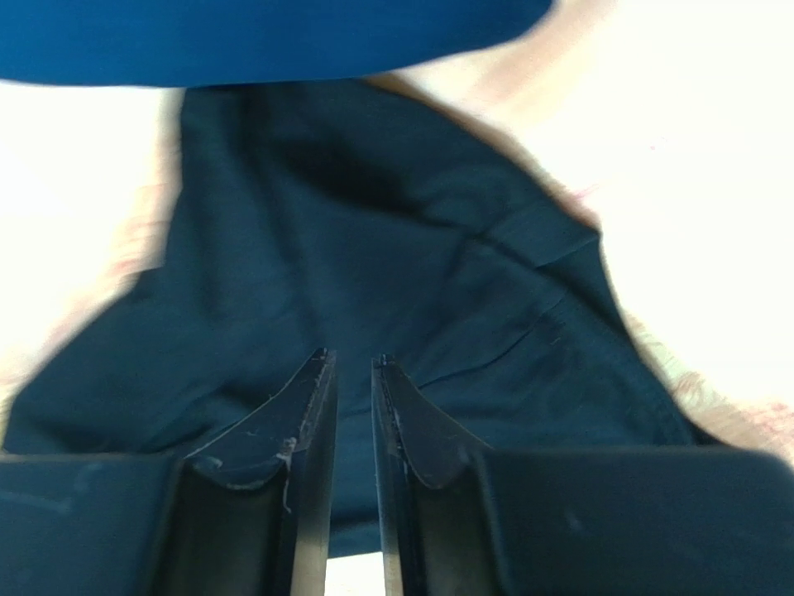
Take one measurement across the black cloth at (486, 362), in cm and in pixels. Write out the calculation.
Physical size ≈ 28.3 cm
Endpoints: (164, 260), (692, 428)
Size in the image = √((692 - 164)² + (428 - 260)²) = 554 px
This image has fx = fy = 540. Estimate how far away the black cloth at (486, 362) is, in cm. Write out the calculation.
Distance from the camera = focal length · physical size / size in the image = 540 · 28.3 / 554 = 27.6 cm
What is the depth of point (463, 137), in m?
0.210
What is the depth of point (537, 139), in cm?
20.2
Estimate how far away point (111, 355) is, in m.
0.375
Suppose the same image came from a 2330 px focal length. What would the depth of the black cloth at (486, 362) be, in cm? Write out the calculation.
Distance from the camera = focal length · physical size / size in the image = 2330 · 28.3 / 554 = 119.0 cm
